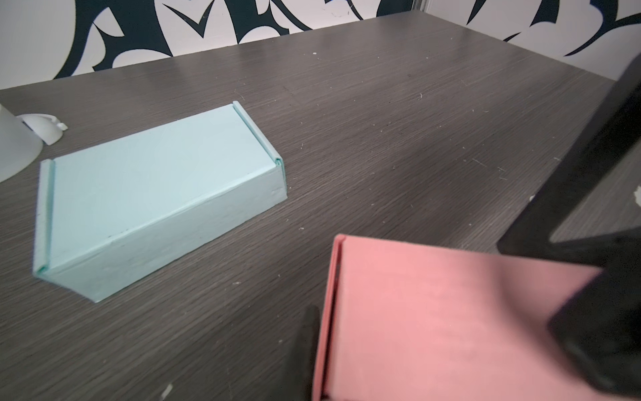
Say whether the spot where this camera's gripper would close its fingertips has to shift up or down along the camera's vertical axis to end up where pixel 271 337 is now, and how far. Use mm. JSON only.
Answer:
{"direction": "down", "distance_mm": 36}

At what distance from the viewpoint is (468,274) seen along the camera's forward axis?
0.216 ft

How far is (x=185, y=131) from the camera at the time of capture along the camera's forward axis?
200 mm

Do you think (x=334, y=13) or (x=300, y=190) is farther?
(x=334, y=13)

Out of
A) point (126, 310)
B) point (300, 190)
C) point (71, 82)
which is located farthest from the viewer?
point (71, 82)

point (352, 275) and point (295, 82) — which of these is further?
point (295, 82)

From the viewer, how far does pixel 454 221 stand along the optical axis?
0.658ft

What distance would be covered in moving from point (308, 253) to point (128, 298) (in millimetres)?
127

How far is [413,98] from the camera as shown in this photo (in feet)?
1.073

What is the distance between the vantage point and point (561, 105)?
1.073 ft

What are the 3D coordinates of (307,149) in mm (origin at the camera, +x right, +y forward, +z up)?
(-23, 253, 44)

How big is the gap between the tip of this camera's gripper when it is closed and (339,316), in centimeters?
4.1

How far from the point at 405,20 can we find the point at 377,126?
43.2 centimetres

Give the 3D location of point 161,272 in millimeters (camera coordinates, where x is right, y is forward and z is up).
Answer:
(-124, 166, -56)

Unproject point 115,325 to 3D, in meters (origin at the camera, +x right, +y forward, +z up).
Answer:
(-0.138, 0.145, -0.081)

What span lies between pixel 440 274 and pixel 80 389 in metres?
0.199

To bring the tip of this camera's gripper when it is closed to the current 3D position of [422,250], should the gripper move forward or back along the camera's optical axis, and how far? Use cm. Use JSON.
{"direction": "back", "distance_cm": 2.3}

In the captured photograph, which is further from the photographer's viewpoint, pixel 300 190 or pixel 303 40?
pixel 303 40

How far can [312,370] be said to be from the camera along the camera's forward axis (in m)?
0.060

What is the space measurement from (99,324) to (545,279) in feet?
0.762

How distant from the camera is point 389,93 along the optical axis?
1.096ft

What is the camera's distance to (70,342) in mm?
139

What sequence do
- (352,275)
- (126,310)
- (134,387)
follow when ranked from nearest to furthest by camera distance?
(352,275)
(134,387)
(126,310)

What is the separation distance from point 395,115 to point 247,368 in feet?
0.950

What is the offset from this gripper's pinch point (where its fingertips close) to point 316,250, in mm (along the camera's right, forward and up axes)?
(-9, 86, 7)

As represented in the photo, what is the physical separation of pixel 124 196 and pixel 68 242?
35mm

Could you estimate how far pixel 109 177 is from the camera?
165 millimetres
